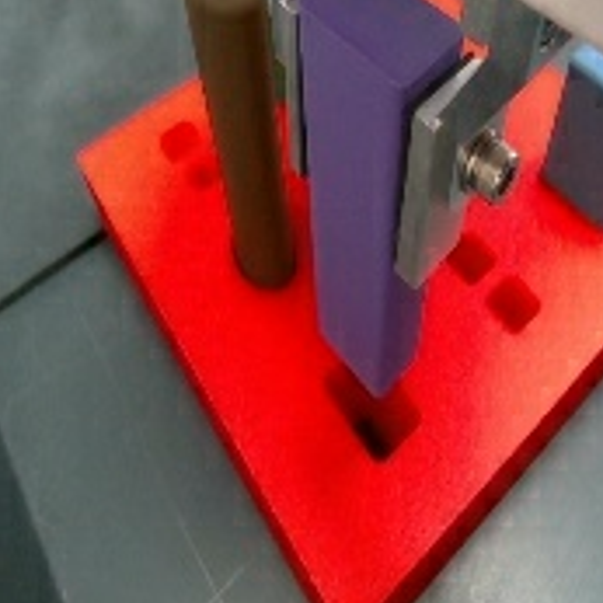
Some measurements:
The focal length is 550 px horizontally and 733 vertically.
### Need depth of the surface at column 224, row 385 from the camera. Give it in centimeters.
22.6 cm from the camera.

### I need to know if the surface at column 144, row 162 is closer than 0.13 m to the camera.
no

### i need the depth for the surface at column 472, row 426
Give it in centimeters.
Its depth is about 20.7 cm.

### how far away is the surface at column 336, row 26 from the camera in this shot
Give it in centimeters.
It's 11.8 cm away.

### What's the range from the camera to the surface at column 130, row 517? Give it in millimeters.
The camera is 255 mm from the surface at column 130, row 517.

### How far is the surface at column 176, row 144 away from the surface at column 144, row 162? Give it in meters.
Around 0.025 m.

